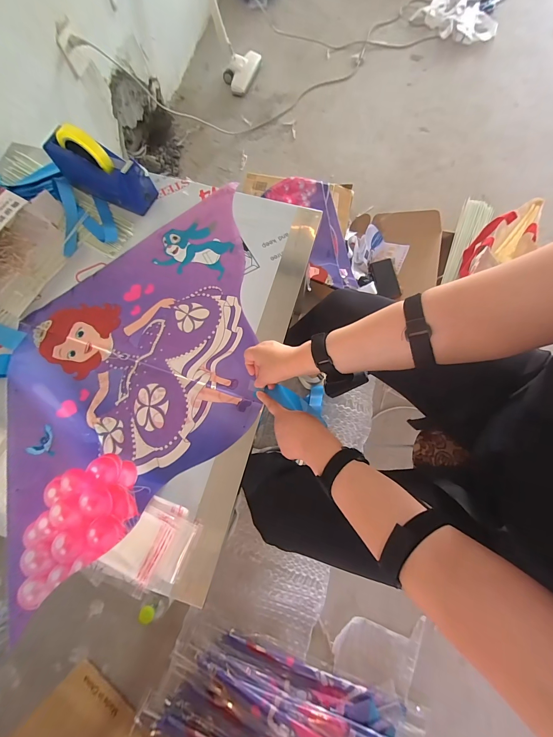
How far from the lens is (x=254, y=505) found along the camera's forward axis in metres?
0.506

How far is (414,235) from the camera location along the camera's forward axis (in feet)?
3.505

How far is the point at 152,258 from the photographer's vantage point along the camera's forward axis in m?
0.637

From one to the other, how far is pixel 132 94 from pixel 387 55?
1118 millimetres

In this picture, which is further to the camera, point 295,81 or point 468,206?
point 295,81

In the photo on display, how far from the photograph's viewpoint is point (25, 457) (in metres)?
0.505

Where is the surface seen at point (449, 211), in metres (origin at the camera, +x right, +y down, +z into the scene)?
(0.693, -0.628, 1.190)

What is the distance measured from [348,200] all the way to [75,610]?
1.530 meters

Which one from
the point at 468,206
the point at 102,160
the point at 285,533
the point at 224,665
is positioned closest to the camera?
the point at 285,533

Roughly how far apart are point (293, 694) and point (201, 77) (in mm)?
2208

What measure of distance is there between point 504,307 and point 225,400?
432 millimetres

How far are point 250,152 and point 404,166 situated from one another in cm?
62.7

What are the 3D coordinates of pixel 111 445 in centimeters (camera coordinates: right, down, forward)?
(-30.0, 14.1, 54.2)

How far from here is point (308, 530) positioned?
483 mm

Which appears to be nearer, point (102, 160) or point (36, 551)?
point (36, 551)

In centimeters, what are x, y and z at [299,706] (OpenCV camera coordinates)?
(5.8, 85.6, 75.3)

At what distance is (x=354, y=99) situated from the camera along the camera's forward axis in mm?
1280

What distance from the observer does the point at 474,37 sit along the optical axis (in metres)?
1.290

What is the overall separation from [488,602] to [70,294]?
2.577ft

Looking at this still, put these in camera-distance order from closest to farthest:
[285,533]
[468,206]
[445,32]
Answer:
[285,533] → [468,206] → [445,32]

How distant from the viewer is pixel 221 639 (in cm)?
81.4

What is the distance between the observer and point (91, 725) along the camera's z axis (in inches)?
27.66

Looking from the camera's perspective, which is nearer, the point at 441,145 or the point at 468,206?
the point at 468,206
